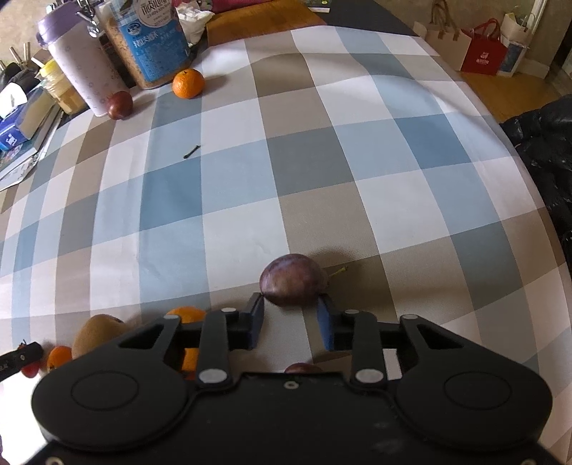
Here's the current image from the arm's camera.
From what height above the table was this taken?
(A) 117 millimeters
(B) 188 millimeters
B
